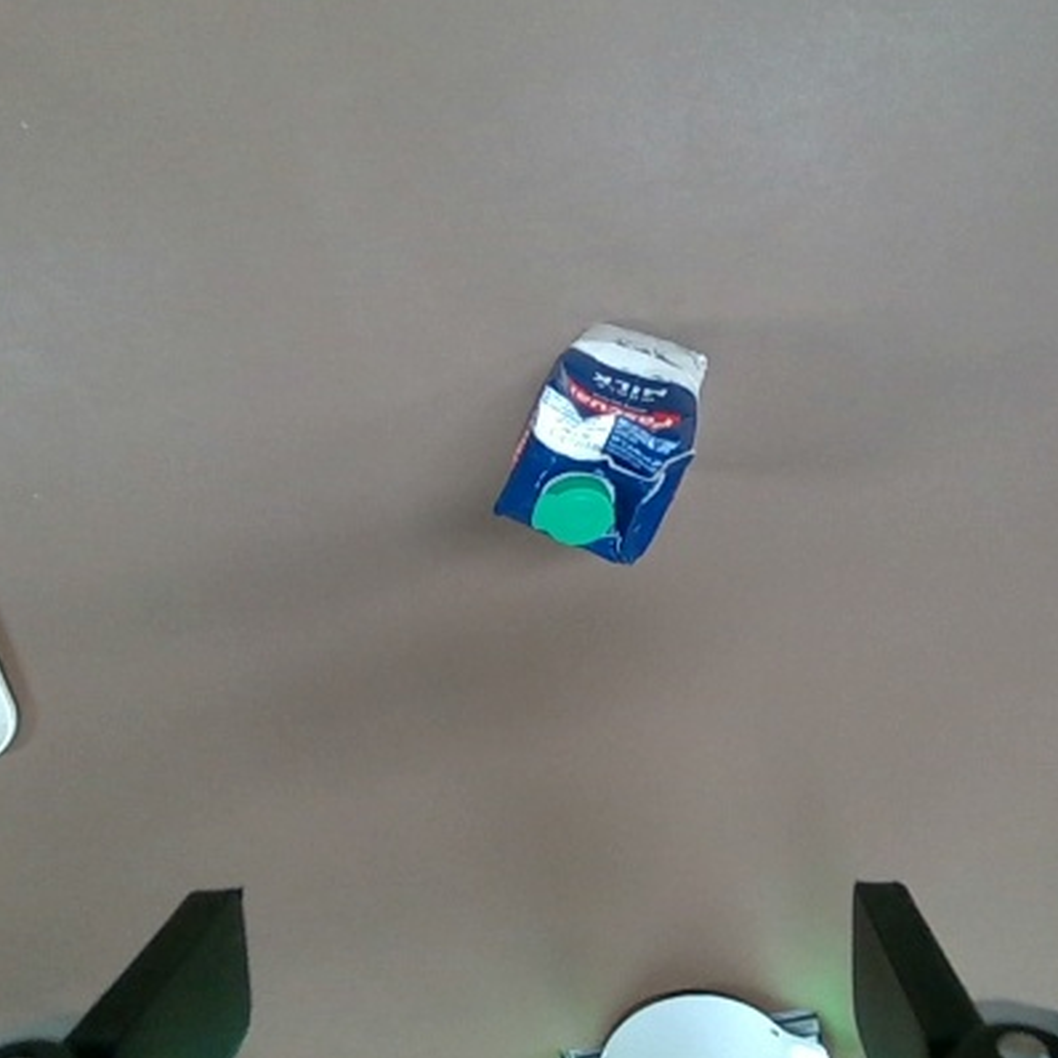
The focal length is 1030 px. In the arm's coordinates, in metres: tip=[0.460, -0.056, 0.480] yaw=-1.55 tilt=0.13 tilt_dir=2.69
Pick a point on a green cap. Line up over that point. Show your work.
Green cap: at (572, 511)
Where the gripper would land: (627, 507)
Gap right in the image ≈ -0.023 m
Gap up in the image ≈ -0.001 m
Image right, in the arm's axes = (cos(yaw), sin(yaw)) = (cos(-1.55), sin(-1.55)) = (0.021, -1.000)
Image up, in the arm's axes = (-sin(yaw), cos(yaw)) = (1.000, 0.021)
Move = gap right · image right + gap up · image up = -0.023 · (0.021, -1.000) + (-0.001) · (1.000, 0.021) = (-0.001, 0.023) m
Target = tip + move = (0.460, -0.056) + (-0.001, 0.023) = (0.459, -0.033) m
Length of the move = √((-0.001)² + 0.023²) = 0.023 m
Lined up before moving (within 0.02 m)? 0.023 ≥ 0.02, so no
